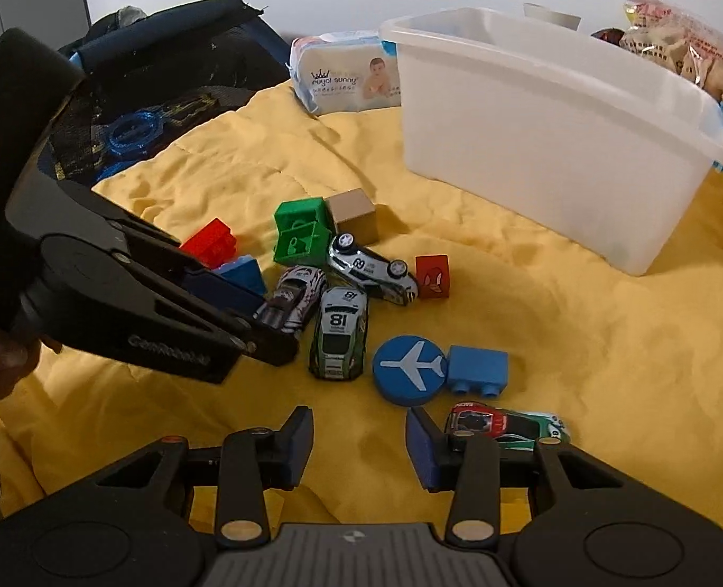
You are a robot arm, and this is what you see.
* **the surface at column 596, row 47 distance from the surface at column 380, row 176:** 26 centimetres.
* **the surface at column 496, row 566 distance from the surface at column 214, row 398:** 18 centimetres.
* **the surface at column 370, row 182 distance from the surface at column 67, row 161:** 41 centimetres.
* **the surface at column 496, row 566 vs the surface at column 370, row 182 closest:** The surface at column 496, row 566.
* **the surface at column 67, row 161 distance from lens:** 40 centimetres.
